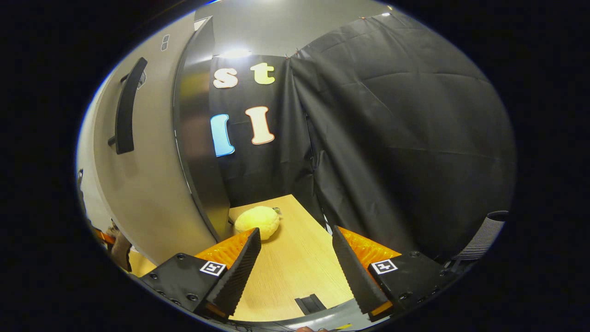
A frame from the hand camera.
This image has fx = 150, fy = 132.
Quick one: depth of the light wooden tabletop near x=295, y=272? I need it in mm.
340 millimetres
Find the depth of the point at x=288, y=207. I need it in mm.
773 millimetres
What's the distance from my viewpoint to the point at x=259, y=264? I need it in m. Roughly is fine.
0.38 metres
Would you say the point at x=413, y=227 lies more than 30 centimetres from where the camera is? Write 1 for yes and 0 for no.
1
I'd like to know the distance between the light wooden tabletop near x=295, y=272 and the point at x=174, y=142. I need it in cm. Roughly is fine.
51 centimetres
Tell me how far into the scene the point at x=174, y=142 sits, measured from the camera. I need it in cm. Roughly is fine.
24 centimetres
